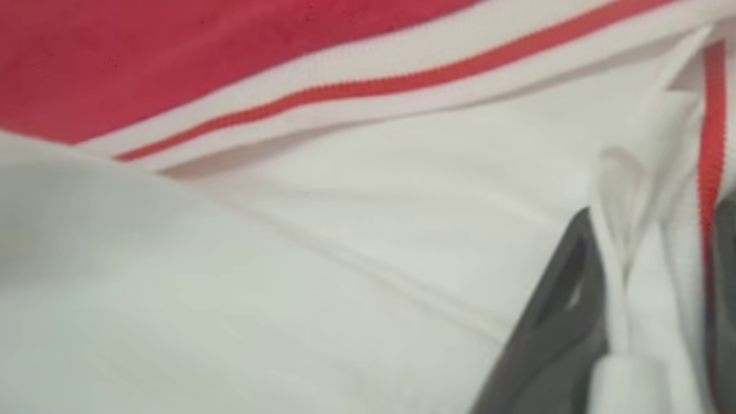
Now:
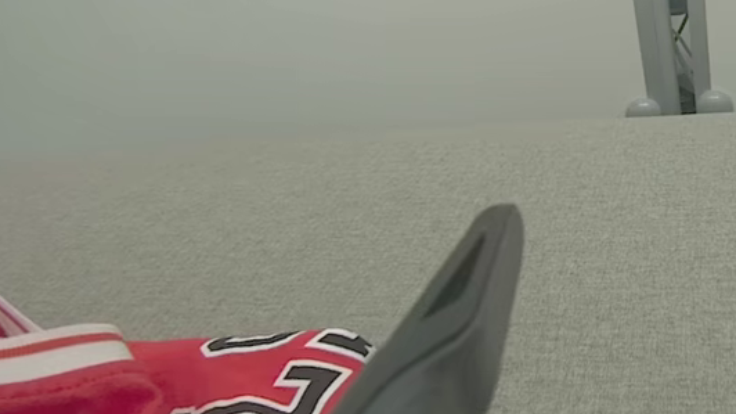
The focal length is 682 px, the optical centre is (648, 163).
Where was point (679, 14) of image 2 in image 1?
out of view
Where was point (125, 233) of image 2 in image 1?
out of view
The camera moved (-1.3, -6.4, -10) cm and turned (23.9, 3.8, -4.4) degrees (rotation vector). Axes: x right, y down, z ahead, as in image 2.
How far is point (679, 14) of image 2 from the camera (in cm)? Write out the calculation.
Match in image 1: out of view, so can't triangulate
Estimated depth ≈ 70.1 cm
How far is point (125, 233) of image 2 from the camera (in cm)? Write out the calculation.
Match in image 1: out of view, so can't triangulate
Estimated depth ≈ 36.8 cm
